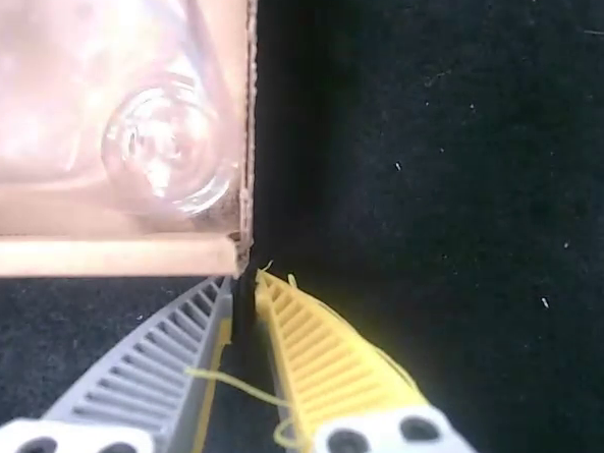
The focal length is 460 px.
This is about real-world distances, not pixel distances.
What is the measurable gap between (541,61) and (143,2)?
124mm

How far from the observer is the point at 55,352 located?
13.9 centimetres

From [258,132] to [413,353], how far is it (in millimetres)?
81

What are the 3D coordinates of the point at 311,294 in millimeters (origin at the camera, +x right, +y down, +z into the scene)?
(3, 21, 140)

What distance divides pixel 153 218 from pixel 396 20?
0.317ft

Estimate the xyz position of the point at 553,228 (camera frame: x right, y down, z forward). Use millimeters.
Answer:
(76, 1, 143)

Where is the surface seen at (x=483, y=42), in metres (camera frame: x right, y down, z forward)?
(0.056, -0.057, 0.145)

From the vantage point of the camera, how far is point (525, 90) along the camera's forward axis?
14.5 cm

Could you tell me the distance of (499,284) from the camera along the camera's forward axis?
142 mm

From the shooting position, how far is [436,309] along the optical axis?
5.55 inches

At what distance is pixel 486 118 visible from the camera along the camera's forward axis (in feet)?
0.473

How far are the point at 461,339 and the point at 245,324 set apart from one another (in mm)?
64

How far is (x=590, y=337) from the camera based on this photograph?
0.464 feet

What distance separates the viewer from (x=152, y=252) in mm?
103

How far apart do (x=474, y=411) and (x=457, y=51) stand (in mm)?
109

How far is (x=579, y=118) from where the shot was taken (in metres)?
0.145

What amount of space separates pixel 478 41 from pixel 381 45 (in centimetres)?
3.0

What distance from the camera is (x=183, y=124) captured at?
0.438 feet
